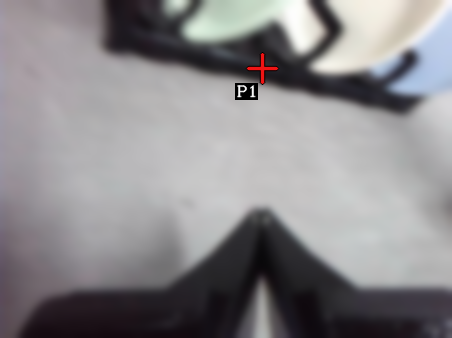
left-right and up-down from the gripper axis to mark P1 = Right by 0.2 cm; up by 2.3 cm.
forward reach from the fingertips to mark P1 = 23.1 cm.
